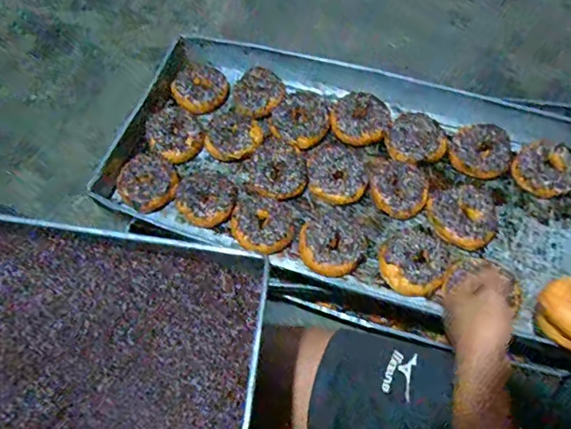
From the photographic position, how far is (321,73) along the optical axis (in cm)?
90.1

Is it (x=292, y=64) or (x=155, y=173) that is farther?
(x=292, y=64)

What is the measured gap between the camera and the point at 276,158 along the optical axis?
810 millimetres

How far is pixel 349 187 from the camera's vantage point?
2.580ft

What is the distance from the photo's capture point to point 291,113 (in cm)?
84.8

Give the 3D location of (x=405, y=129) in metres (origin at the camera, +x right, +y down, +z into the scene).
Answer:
(0.204, -0.144, 0.827)

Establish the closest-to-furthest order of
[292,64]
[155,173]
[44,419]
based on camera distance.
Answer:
[44,419]
[155,173]
[292,64]

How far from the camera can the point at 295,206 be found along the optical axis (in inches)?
30.44

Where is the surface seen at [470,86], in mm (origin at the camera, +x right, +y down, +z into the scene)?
(364, -252, 956)

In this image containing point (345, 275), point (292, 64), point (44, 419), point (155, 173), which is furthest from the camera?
point (292, 64)

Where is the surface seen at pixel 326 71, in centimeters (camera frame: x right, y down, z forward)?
(7.5, -26.3, 89.7)

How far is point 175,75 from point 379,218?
0.448 meters

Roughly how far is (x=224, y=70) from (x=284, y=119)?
163mm

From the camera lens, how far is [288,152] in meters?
0.815

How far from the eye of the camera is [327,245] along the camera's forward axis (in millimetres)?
724

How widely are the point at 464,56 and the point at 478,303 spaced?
0.619 metres

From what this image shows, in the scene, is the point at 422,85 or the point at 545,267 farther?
the point at 422,85

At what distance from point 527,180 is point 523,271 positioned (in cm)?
15.6

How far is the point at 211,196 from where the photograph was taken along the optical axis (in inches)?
30.29

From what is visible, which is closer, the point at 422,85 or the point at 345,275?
the point at 345,275

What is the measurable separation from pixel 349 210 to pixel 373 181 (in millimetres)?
68

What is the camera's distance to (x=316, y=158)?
2.671 feet

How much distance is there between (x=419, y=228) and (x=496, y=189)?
0.492ft
